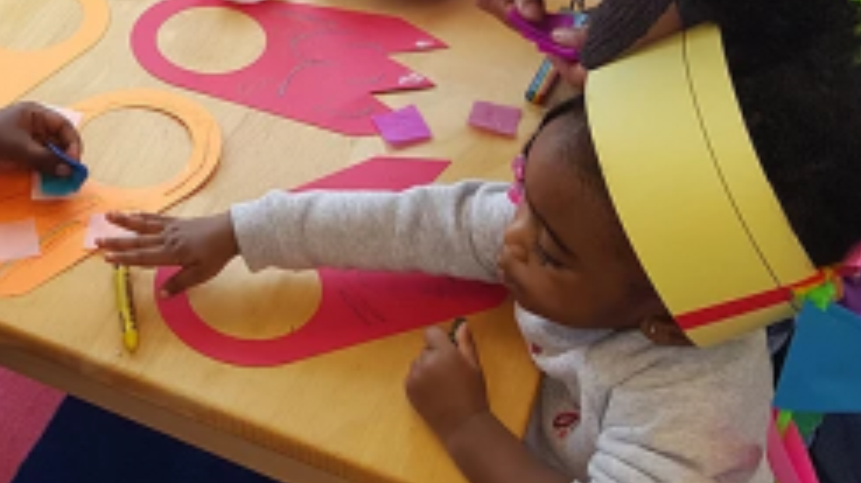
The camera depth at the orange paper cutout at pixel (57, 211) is 1.24 metres.
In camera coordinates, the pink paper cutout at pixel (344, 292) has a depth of 1.20 metres.
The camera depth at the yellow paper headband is 1.03 metres.
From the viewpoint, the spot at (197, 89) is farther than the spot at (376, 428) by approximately 0.23 metres.
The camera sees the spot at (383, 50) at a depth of 1.38 metres.
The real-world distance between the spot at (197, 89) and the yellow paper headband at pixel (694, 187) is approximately 0.43 metres.
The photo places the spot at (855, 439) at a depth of 1.41 metres.
